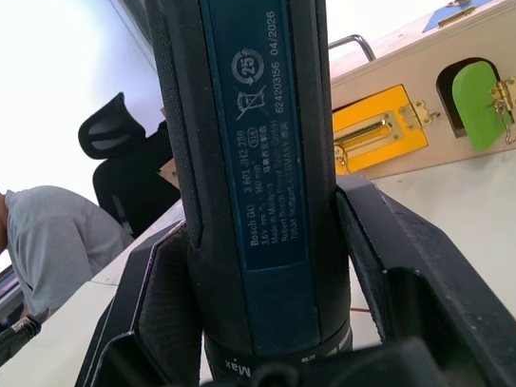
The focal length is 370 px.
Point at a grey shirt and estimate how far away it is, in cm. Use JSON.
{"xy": [63, 238], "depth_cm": 93.7}
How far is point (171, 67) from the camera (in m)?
0.06
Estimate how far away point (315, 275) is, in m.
0.07
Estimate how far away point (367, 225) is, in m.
0.06
